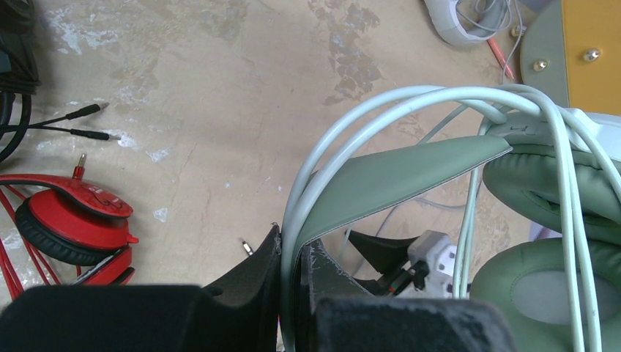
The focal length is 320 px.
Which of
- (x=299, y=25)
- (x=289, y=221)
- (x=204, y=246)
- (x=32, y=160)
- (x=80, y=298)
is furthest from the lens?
(x=299, y=25)

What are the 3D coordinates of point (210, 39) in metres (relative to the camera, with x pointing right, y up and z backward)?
(-0.130, 0.171, -0.386)

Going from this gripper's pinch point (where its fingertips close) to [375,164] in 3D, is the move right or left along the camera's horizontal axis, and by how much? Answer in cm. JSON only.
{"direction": "right", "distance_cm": 3.3}

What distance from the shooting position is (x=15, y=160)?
309 mm

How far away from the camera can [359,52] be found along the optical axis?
48.6 cm

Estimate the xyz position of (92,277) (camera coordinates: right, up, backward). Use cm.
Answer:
(-19.5, -8.6, -27.2)

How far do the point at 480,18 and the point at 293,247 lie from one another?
643 millimetres

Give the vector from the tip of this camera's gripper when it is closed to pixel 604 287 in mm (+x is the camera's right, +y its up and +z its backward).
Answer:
(151, -29, -6)

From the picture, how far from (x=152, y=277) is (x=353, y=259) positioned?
28.5 centimetres

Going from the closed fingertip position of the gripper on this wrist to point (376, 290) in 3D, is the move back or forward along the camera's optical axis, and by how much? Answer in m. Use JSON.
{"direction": "forward", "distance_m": 0.187}

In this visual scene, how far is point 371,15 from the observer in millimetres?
493

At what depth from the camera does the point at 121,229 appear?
0.303 metres

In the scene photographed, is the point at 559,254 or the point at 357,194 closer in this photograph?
the point at 357,194

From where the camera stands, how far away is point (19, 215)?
262mm

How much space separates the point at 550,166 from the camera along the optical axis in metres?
0.146

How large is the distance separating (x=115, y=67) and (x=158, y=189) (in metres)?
0.141

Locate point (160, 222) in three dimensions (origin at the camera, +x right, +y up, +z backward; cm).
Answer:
(-18.4, -5.2, -37.1)

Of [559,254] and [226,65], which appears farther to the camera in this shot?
[226,65]

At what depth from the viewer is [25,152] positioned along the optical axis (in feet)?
1.022

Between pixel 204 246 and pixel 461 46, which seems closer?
pixel 204 246

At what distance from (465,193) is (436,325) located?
645mm

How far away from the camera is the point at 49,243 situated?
0.258m

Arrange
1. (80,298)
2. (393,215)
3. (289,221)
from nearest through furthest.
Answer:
(80,298) → (289,221) → (393,215)

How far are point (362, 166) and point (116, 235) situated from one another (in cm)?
26.7

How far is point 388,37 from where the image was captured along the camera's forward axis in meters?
0.510

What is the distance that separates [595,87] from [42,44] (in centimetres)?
81.0

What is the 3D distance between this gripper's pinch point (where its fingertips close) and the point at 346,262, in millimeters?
366
